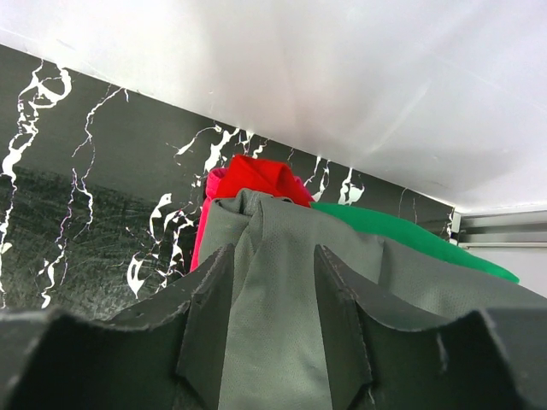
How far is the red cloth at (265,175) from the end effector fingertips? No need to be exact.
9 cm

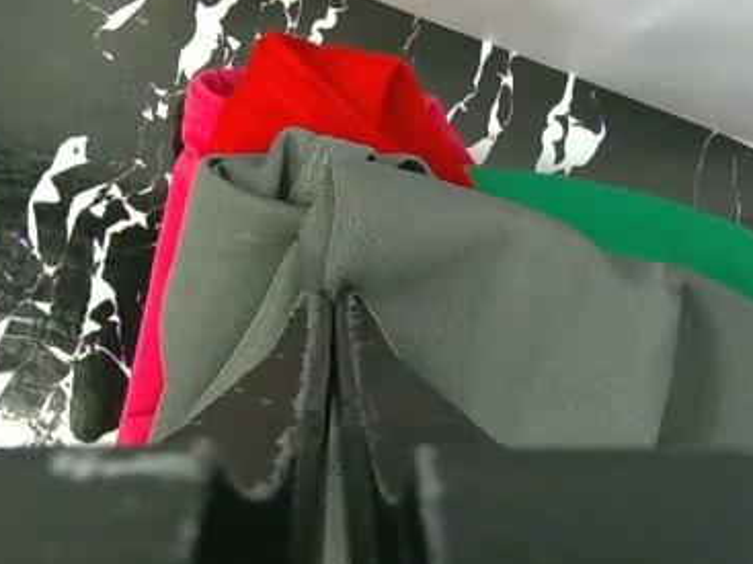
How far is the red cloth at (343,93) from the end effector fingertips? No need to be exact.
7 cm

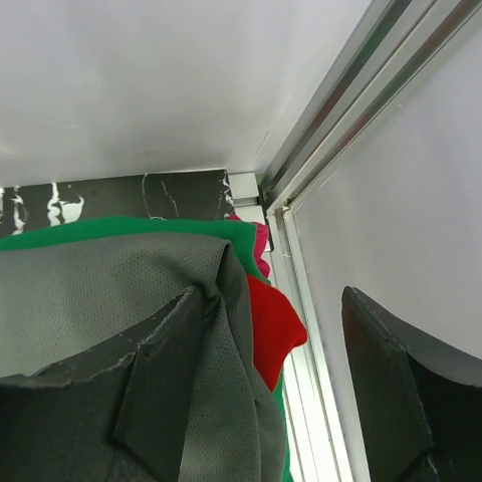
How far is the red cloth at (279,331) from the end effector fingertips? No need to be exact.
4 cm

